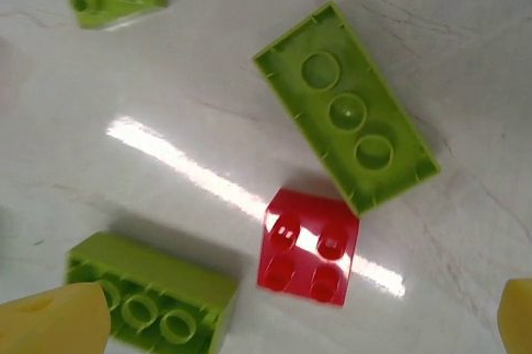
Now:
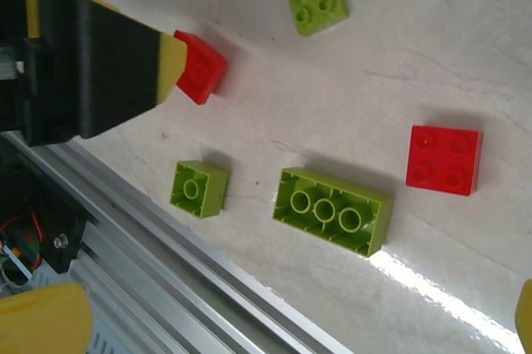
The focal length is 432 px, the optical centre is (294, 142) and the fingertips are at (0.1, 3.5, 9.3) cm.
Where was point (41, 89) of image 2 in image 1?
out of view
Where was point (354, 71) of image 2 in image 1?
[177, 96]
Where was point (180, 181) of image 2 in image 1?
out of view
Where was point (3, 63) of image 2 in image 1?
out of view
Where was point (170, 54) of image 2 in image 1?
out of view
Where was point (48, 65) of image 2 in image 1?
out of view
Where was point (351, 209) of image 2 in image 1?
[180, 313]
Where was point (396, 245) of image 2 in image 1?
[244, 336]
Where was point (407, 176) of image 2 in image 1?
[260, 274]
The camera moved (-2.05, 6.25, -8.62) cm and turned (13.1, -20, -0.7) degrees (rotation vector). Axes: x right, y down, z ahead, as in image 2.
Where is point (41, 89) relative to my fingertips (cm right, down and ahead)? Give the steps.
Same point in image 1: out of view, so can't triangulate
Depth ≈ 17.4 cm
Right of the camera = (x - centre x) * depth / focal length = (41 - 294) * 17.4 / 432 = -10.2 cm
Down from the camera = (y - centre y) * depth / focal length = (89 - 142) * 17.4 / 432 = -2.1 cm
Offset = (right, down, depth) - fingertips = (-10.2, -2.1, 17.4) - (0.1, 3.5, 9.3) = (-10.3, -5.6, 8.1) cm
Between the fingers? no
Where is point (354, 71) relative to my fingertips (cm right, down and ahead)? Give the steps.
Same point in image 1: (177, 96)
Lens distortion: small
Corrected for the turn = (177, 96) rotated by (-13.1, 20, 0.7) degrees = (331, 196)
Parallax in y = 196 - 71 = 125 px
Pixels from centre = 196 - 142 = 54 px
Depth = (focal length * move down - pixels from centre * move ahead) / parallax = (432 * 6.25 - 54 * (-8.62)) / 125 = (2700 - (-465.48)) / 125 = 3165.48 / 125 = 25.3 cm
Right of the camera = (x - centre x) * depth / focal length = (354 - 294) * 25.3 / 432 = 3.5 cm
Down from the camera = (y - centre y) * depth / focal length = (71 - 142) * 25.3 / 432 = -4.2 cm
Offset = (right, down, depth) - fingertips = (3.5, -4.2, 25.3) - (0.1, 3.5, 9.3) = (3.4, -7.7, 16.0) cm
Between the fingers? no
